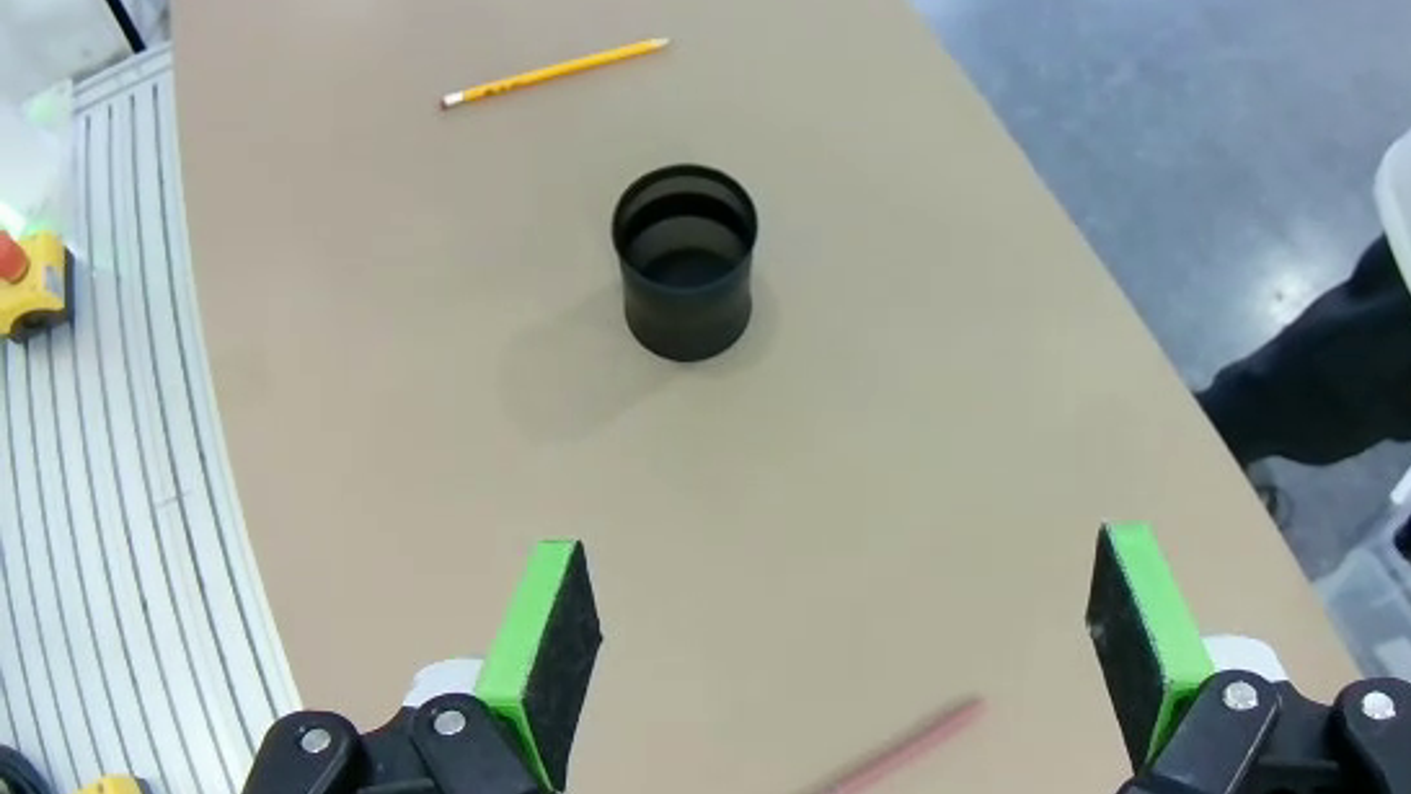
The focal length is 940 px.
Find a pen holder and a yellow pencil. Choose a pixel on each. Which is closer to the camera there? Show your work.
Pen holder: at (686, 226), depth ≈ 57.5 cm
Yellow pencil: at (652, 45), depth ≈ 70.1 cm
Comparison: 57.5 < 70.1
Answer: pen holder
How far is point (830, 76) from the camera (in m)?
0.71
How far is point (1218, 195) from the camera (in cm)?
190.8
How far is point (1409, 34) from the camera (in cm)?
229.9
